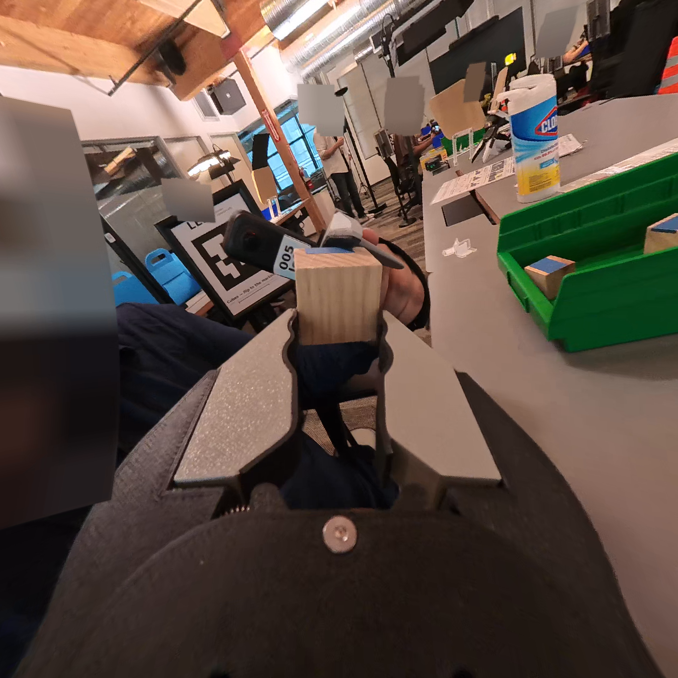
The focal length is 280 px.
Measured from the camera, the point at (114, 677) is four centimetres away.
Straight-line distance, the point at (256, 174) to the point at (183, 10): two hundred eighty-three centimetres.
The distance separating the point at (114, 677) and the point at (666, 545) is roughly twenty-eight centimetres.
